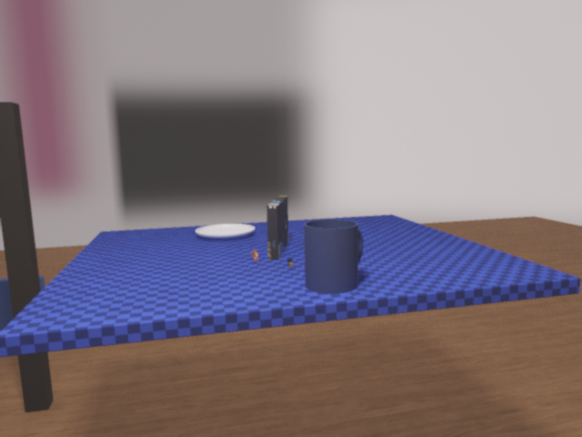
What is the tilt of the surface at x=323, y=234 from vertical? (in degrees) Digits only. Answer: 0
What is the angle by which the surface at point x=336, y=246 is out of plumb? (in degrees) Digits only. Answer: 0
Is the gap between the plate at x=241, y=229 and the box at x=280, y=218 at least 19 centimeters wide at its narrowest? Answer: Nope
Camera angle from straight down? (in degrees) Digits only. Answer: 81
